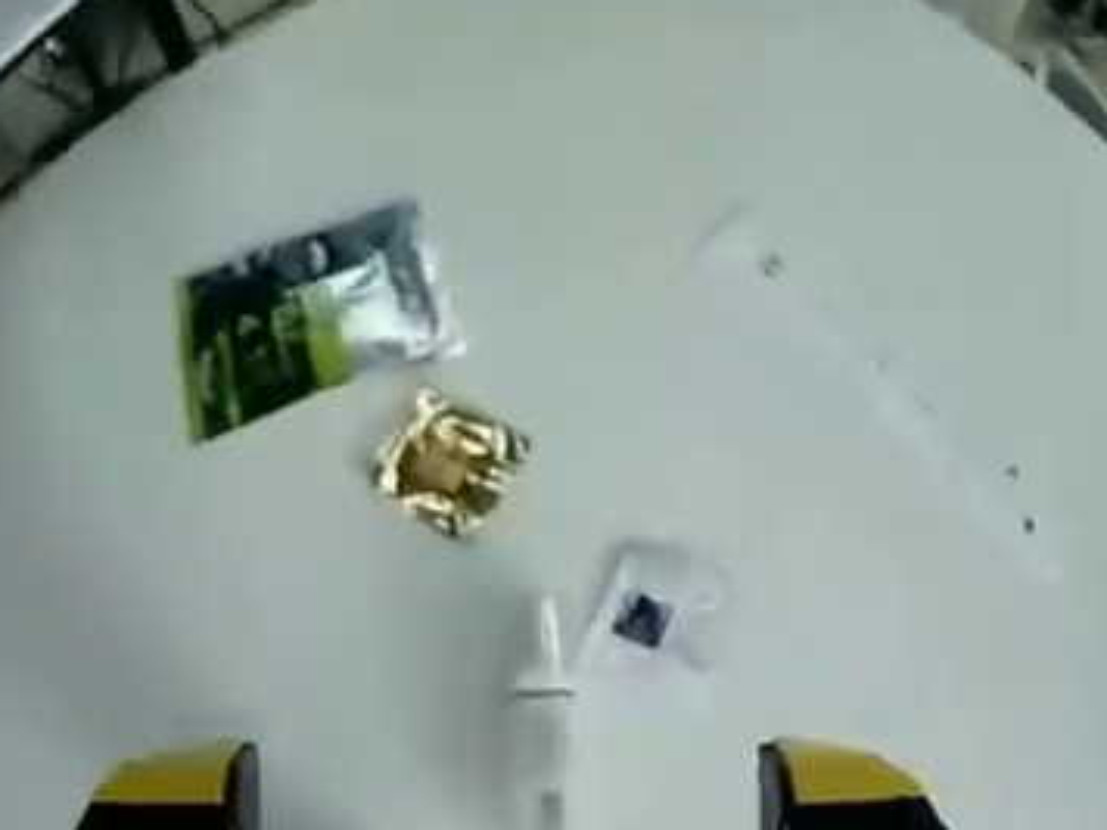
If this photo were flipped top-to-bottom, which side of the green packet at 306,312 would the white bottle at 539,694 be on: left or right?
right
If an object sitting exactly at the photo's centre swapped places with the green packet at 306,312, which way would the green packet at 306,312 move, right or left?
right
